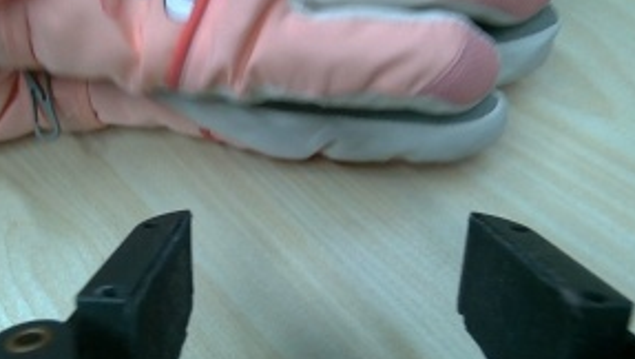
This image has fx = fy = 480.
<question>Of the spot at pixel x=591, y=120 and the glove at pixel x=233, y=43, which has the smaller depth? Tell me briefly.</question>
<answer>the glove at pixel x=233, y=43</answer>
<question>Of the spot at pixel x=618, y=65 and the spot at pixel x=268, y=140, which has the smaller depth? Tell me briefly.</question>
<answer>the spot at pixel x=268, y=140</answer>
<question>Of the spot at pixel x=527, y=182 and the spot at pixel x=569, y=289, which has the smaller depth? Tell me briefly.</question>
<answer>the spot at pixel x=569, y=289</answer>
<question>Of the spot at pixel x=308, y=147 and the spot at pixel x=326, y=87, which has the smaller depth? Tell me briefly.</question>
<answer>the spot at pixel x=326, y=87</answer>
